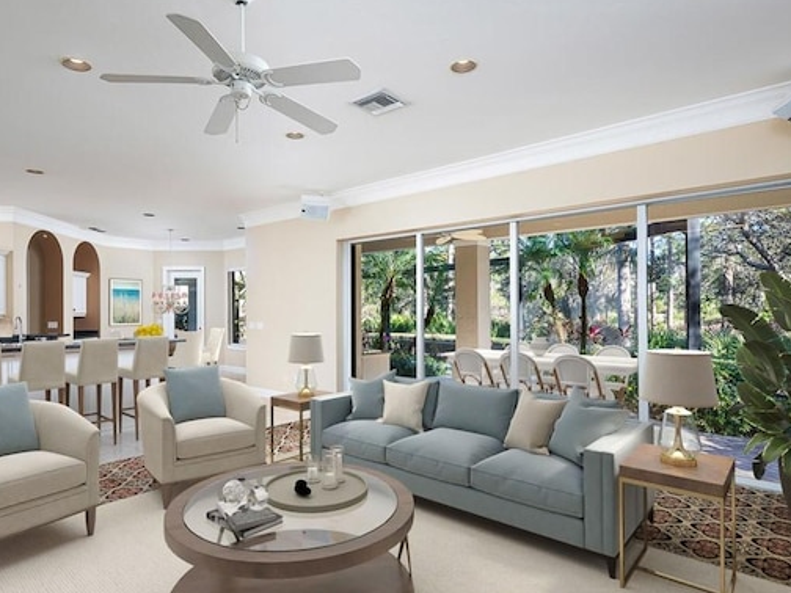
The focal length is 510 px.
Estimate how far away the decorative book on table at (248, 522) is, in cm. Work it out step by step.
Edges: (207, 519), (282, 517)
Actual size ≈ 35.1 cm
Size in pixels = √((282 − 207)² + (519 − 517)²) = 75 px
Distance from the camera = focal length × actual size / size in pixels = 510 × 35.1 / 75 = 238.7 cm
